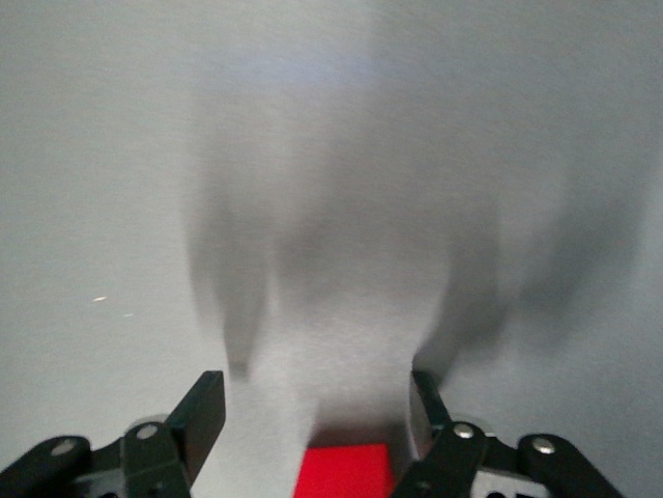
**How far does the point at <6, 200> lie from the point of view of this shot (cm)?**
It's roughly 15.5 cm from the lens.

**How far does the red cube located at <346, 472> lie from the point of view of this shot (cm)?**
It's roughly 14.8 cm from the lens.

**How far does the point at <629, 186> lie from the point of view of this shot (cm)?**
It's roughly 12.5 cm from the lens.

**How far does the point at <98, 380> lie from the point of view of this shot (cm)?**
It's roughly 17.3 cm from the lens.

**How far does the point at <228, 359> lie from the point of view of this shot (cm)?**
It's roughly 16.1 cm from the lens.

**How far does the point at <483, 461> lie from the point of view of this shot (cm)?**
It's roughly 10.0 cm from the lens.

